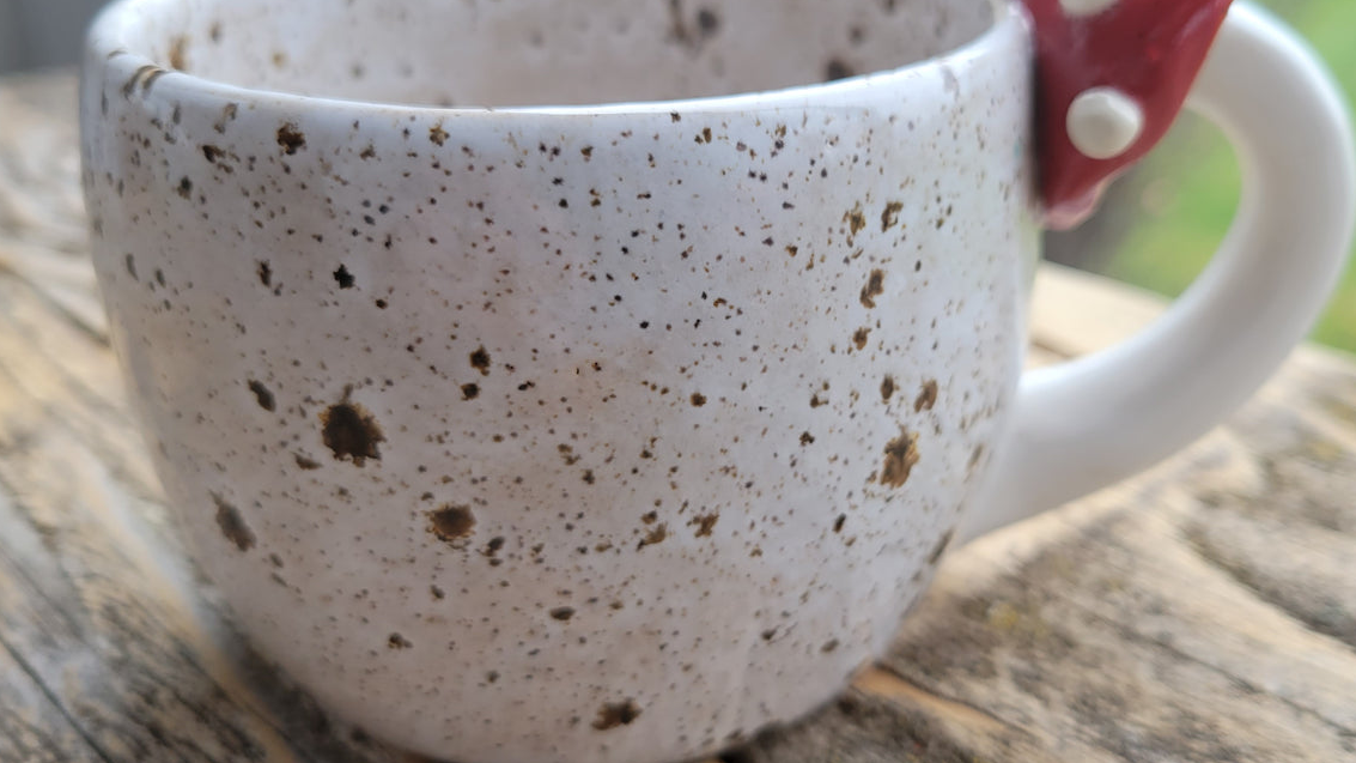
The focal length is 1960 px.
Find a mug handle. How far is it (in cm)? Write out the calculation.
Location: (1221, 304)
Endpoints: (983, 533), (1335, 86)
Span in the image = √((1335 − 983)² + (533 − 86)²) = 569 px
Real span ≈ 6.2 cm
Depth = focal length × real span / span in the image = 1960 × 6.2 / 569 = 21.4 cm
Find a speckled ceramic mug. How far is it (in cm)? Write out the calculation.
Location: (627, 312)
Endpoints: (117, 329), (1329, 285)
Span in the image = √((1329 − 117)² + (329 − 285)²) = 1213 px
Real span ≈ 11.0 cm
Depth = focal length × real span / span in the image = 1960 × 11.0 / 1213 = 17.8 cm
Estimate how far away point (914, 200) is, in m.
0.176
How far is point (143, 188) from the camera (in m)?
0.174
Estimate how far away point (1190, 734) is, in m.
0.206
